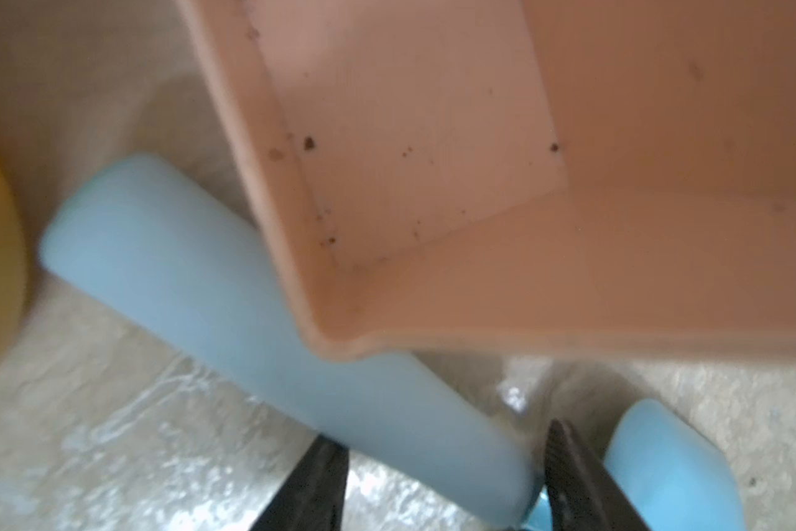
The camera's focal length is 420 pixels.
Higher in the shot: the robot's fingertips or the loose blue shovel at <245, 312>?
the loose blue shovel at <245, 312>
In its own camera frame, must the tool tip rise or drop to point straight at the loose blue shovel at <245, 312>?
up
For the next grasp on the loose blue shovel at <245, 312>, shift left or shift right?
left
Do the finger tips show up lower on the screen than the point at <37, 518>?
no
